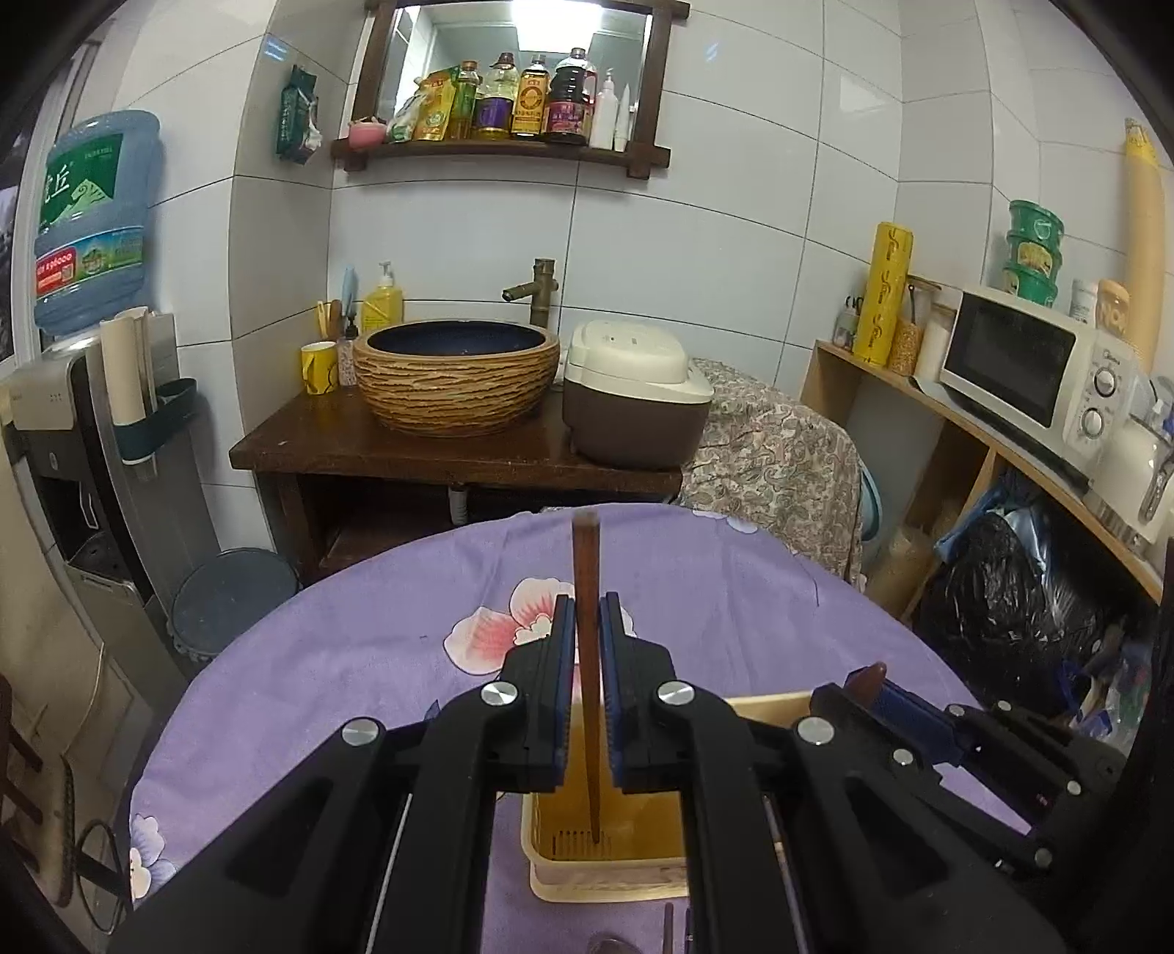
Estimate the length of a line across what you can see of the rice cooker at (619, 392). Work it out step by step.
Actual size ≈ 21.7 cm
Edges: (564, 386), (709, 404)
Apparent size = sqrt((709 - 564)^2 + (404 - 386)^2) = 146 px
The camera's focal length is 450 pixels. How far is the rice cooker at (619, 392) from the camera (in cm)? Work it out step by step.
Distance from the camera = focal length * actual size / apparent size = 450 * 21.7 / 146 = 66.9 cm
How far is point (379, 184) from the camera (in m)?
0.788
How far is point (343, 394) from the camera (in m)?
0.854
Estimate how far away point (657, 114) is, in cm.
74.2
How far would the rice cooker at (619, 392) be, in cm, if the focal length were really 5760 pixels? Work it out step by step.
Distance from the camera = focal length * actual size / apparent size = 5760 * 21.7 / 146 = 856.1 cm
